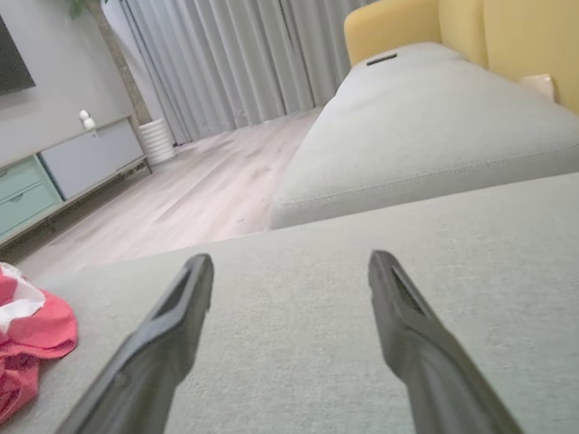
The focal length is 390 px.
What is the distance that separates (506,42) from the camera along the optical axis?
1145 mm

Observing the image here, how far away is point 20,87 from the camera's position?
8.342 feet

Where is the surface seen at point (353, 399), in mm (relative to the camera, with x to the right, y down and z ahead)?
(36, 103, 213)

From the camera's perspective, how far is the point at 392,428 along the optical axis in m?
0.192

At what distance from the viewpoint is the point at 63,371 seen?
0.325 metres

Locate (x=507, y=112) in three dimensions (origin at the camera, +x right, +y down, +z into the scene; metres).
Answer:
(0.386, -0.185, 0.692)

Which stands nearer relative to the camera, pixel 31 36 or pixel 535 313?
pixel 535 313

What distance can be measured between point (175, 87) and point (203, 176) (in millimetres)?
1885

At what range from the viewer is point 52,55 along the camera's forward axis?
2.923 meters

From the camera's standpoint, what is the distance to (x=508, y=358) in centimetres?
20.7

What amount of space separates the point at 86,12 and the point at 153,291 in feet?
12.430

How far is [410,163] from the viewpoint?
0.635 meters

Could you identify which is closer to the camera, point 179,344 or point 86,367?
point 179,344

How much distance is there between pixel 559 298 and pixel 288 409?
0.586 feet

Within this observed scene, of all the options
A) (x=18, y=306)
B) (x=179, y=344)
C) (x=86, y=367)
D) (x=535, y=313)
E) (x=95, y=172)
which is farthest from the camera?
(x=95, y=172)

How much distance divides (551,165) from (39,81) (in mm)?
3239

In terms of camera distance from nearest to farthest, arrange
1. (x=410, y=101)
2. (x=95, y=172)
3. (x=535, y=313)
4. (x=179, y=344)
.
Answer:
(x=179, y=344) < (x=535, y=313) < (x=410, y=101) < (x=95, y=172)

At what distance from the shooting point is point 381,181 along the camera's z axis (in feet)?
2.073

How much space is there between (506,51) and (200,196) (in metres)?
1.566

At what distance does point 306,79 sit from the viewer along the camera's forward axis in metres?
3.735

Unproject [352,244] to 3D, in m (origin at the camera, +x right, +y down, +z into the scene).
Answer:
(0.061, 0.027, 0.377)

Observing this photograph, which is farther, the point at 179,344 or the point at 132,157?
the point at 132,157

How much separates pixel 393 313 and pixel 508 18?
4.252 feet
